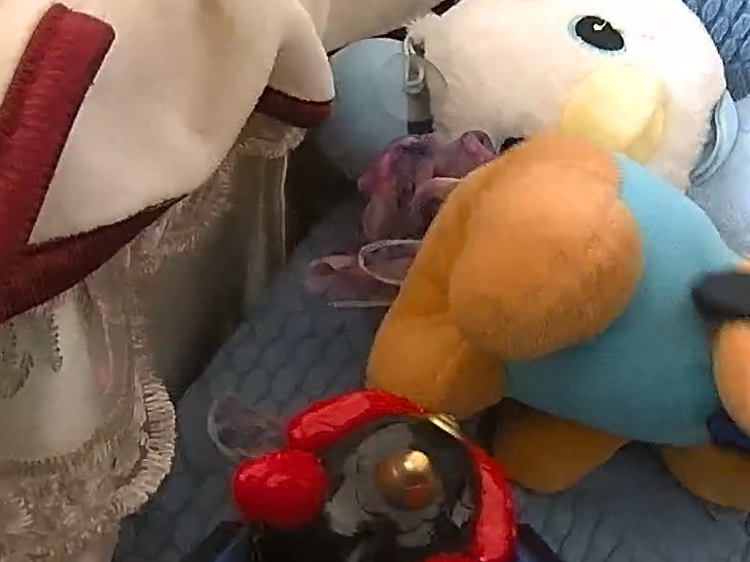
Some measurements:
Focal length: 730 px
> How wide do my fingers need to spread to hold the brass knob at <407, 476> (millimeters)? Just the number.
11
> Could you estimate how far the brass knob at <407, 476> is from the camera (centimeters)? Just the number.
12.8
